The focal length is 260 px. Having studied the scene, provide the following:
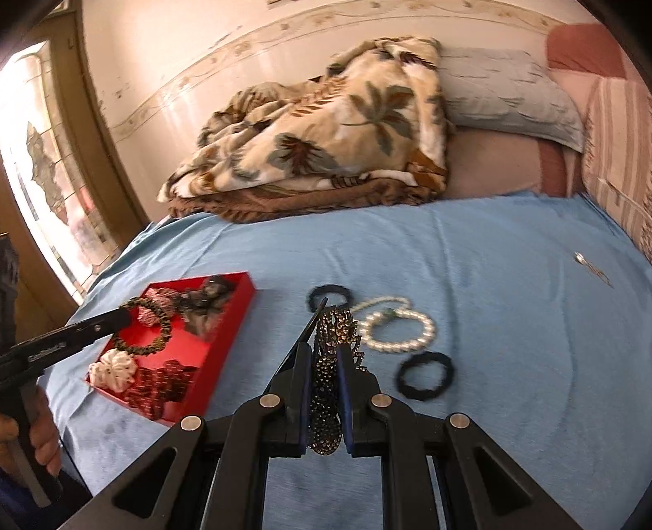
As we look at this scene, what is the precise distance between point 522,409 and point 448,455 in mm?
181

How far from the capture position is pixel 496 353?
0.203 metres

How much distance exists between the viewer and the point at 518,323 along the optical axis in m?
0.219

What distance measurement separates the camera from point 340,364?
10.0cm

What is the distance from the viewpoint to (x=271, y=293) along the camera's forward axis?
362 mm

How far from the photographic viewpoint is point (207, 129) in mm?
756

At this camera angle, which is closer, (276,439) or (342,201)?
(276,439)

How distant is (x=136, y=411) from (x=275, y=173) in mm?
490

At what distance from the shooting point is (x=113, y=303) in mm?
456

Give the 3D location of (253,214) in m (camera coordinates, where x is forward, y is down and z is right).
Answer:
(0.609, -0.126, -0.179)

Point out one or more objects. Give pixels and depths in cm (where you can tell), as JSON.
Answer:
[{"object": "tray", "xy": [228, 329], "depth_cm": 29.3}, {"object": "black beaded bracelet", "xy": [328, 296]}, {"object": "small pendant", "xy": [591, 267]}, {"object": "black hair tie", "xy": [426, 374]}]

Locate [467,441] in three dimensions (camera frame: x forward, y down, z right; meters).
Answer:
(0.052, 0.049, 0.041)

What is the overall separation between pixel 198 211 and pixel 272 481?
0.737 meters

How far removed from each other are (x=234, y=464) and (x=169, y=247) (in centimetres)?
69.6

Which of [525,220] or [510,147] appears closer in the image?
[525,220]

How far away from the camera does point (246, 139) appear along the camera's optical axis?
56.3 cm

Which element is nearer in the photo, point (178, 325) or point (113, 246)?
point (178, 325)

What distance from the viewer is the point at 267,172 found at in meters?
0.514
